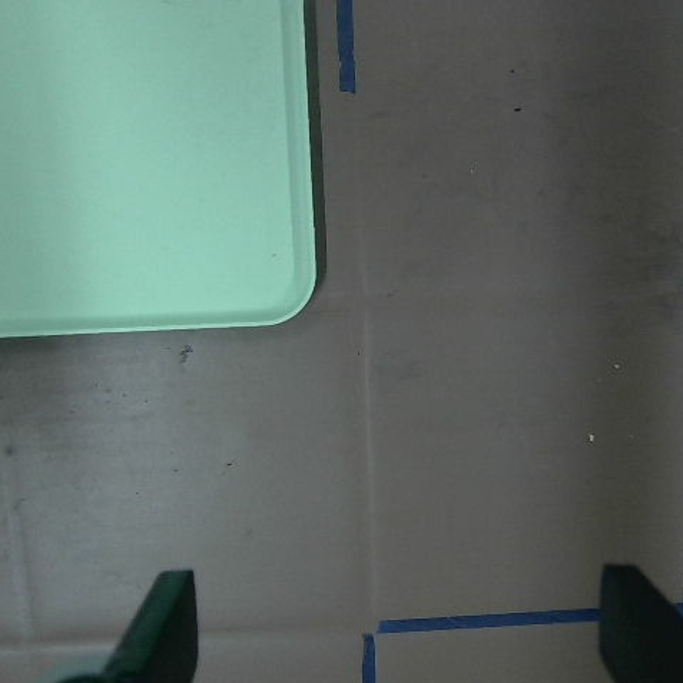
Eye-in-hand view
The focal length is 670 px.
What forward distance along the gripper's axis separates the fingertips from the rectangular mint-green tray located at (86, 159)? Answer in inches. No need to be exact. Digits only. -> 11
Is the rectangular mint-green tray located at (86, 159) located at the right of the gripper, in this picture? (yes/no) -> no
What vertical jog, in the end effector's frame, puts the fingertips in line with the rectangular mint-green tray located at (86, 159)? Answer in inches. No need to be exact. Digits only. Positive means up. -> 6
